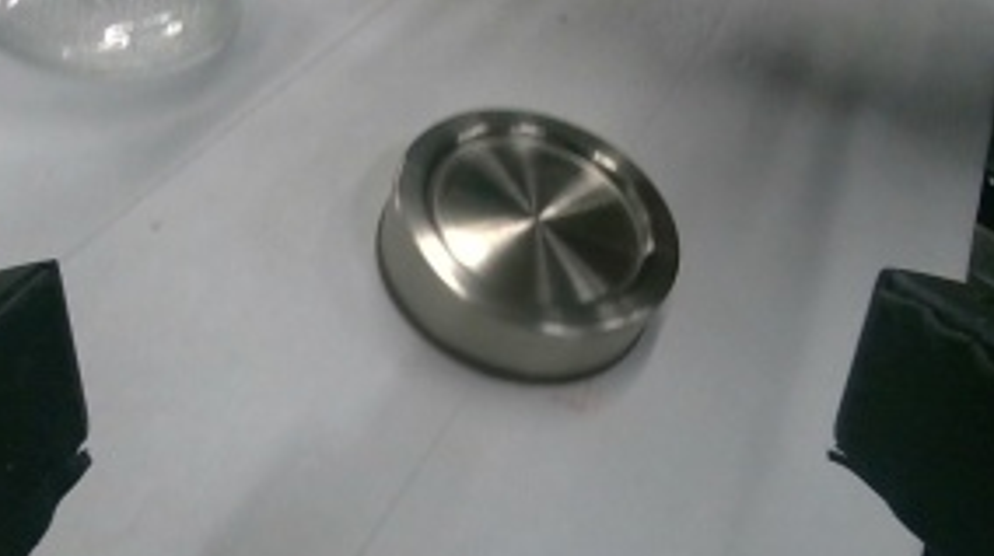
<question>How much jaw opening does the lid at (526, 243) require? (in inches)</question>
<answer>2.7 inches</answer>
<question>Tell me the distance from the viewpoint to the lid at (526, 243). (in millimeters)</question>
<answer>180 millimeters</answer>
